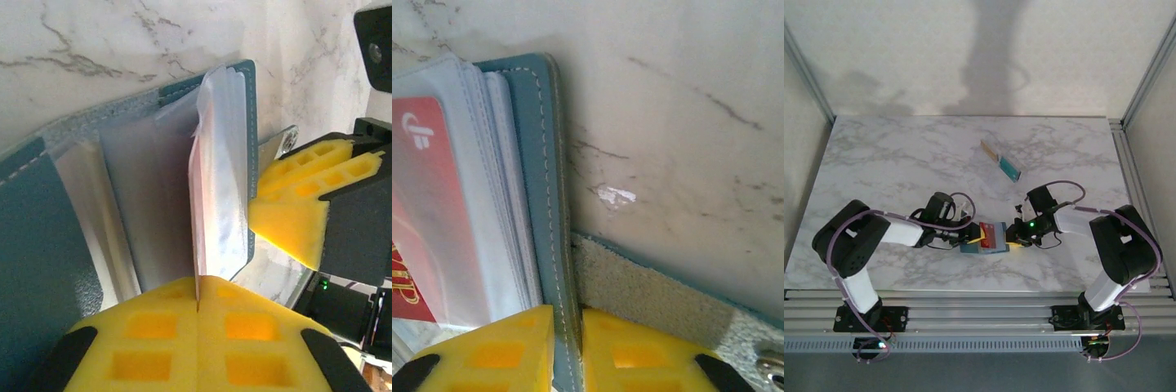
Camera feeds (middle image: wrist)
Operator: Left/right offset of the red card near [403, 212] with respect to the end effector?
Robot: 5.5 centimeters left.
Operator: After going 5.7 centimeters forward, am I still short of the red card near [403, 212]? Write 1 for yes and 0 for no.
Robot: 0
